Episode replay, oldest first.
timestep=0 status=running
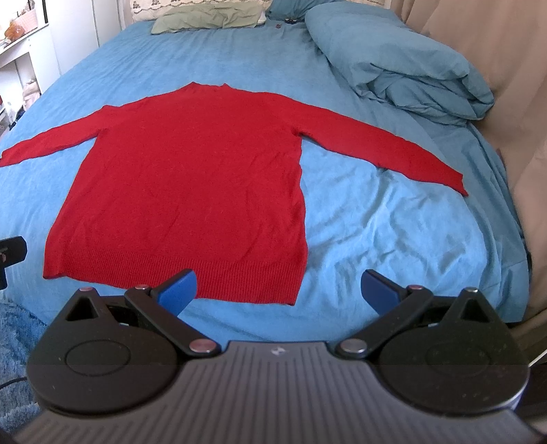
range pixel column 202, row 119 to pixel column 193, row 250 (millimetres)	316
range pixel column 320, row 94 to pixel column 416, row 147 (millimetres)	286
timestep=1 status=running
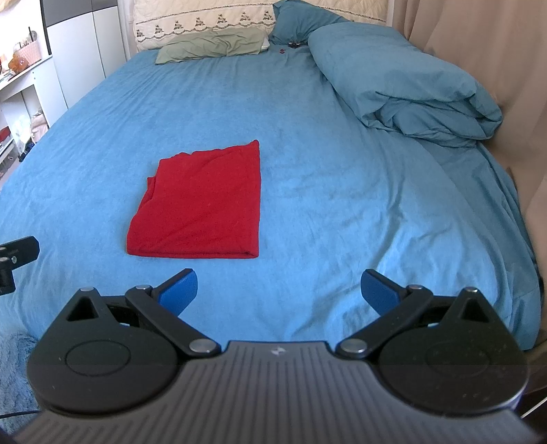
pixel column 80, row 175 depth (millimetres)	575
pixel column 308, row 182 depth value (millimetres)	523
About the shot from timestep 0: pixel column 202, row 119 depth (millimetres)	497
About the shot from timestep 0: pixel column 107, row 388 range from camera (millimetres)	39
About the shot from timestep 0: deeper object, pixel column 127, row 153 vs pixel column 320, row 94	pixel column 320, row 94
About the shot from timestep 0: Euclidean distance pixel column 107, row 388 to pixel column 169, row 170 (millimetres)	404
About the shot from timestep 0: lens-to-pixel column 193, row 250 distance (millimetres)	315
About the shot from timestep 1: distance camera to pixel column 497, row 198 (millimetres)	497
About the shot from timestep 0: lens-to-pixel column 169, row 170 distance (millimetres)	397
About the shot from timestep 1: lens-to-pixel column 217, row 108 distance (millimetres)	758
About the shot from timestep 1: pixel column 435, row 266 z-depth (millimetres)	378
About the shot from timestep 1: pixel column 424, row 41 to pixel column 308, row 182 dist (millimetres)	1027
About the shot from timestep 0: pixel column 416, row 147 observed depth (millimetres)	484
